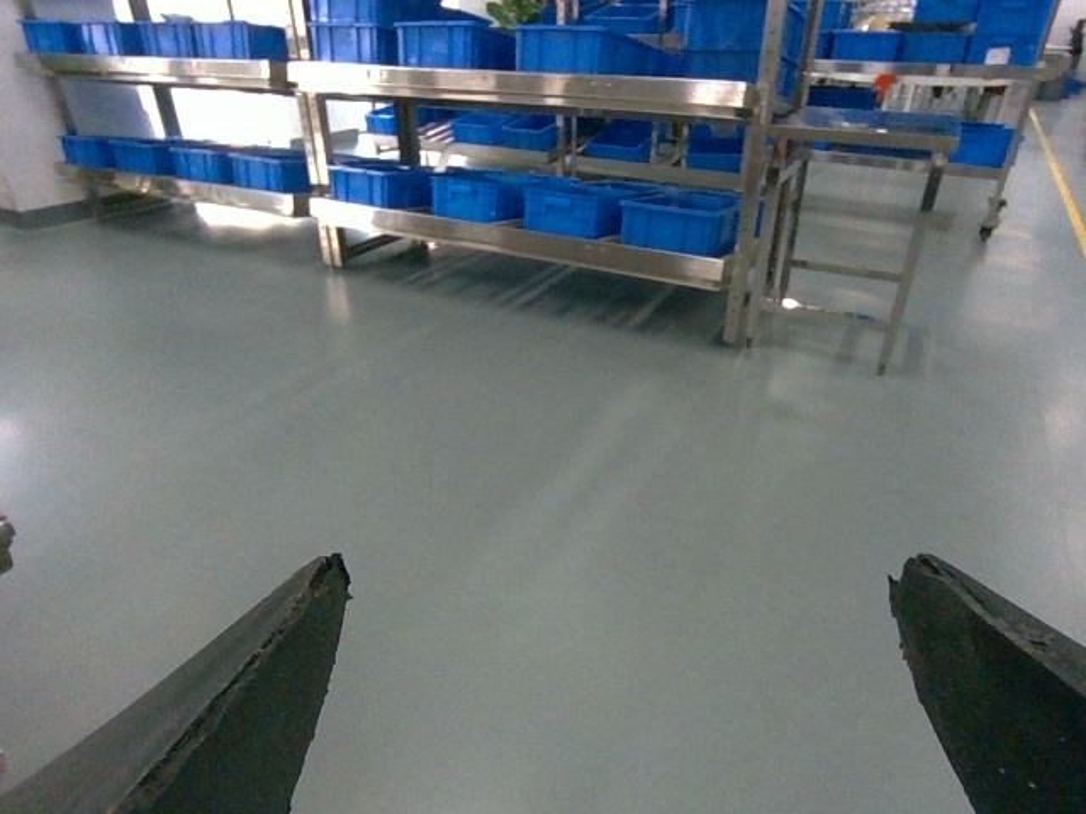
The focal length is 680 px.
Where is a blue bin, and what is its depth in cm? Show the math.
Position in the image: (676, 221)
Opposite edges: (624, 219), (737, 226)
Apparent span = sqrt((737 - 624)**2 + (226 - 219)**2) = 113 px
True span ~ 40.5 cm
Distance from the camera = focal length * true span / apparent span = 680 * 40.5 / 113 = 243.7 cm
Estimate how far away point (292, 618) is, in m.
0.08
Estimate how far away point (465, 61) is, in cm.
236.0
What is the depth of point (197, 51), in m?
2.92
